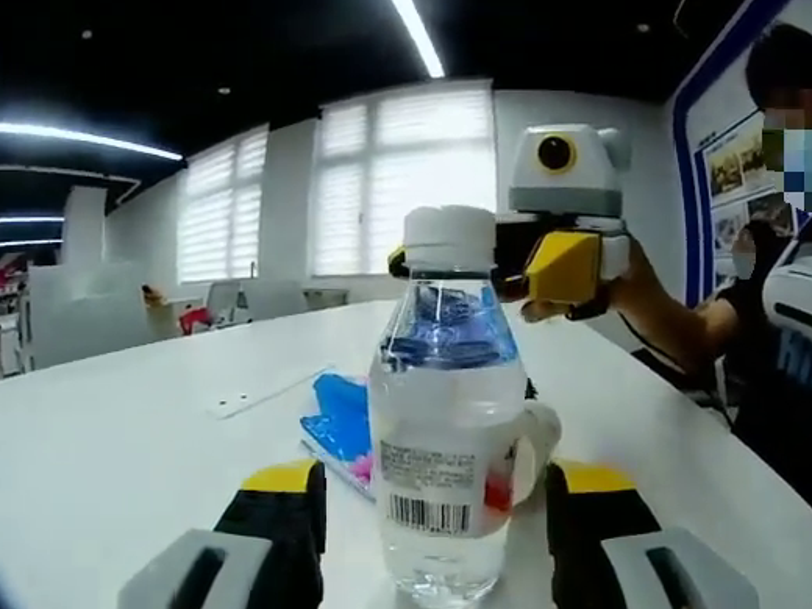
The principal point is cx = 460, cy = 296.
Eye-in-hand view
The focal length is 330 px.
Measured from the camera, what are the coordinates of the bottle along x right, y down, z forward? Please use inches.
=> 0.0, 0.7, 3.7
